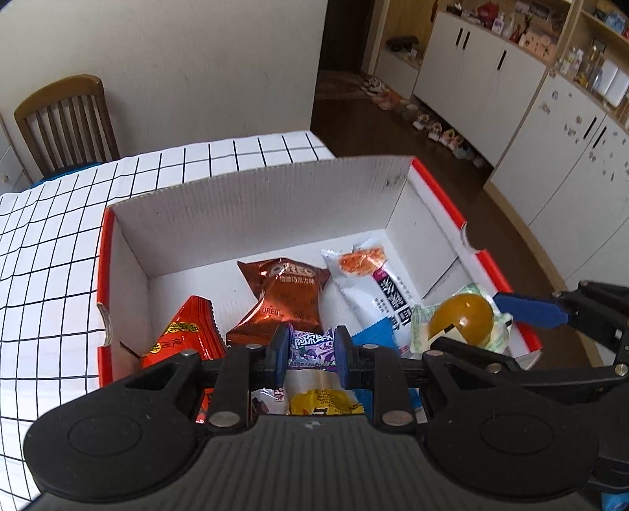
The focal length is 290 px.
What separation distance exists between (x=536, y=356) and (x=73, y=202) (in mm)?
536

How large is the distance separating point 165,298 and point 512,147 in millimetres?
1814

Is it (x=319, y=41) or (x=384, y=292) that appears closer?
(x=384, y=292)

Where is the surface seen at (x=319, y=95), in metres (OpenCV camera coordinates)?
(0.067, -1.302, 2.037)

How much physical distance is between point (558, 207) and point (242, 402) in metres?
1.727

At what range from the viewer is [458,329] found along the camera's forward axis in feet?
0.468

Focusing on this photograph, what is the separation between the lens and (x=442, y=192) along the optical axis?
229 millimetres

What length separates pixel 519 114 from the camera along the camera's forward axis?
3.873 ft

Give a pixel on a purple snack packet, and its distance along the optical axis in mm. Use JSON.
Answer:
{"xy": [311, 348], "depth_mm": 141}

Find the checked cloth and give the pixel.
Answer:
(47, 256)

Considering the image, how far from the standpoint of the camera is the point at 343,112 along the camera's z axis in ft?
6.384

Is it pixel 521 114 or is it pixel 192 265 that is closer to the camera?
pixel 192 265

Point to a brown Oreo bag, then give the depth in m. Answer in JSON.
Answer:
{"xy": [285, 293], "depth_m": 0.216}

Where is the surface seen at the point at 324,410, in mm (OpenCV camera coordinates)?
(9, 97, 175)

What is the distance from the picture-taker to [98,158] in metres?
0.809

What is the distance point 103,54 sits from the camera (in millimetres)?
581

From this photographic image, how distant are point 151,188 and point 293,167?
0.223 meters

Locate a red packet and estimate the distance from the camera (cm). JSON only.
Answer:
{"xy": [183, 334], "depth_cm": 16.5}

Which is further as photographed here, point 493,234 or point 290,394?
point 493,234

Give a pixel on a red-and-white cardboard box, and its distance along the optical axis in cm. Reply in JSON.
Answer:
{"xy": [256, 197], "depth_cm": 23.5}

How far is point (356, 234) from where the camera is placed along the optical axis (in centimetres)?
32.3

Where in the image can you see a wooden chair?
(67, 122)

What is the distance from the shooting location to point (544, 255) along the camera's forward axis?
1.281 m
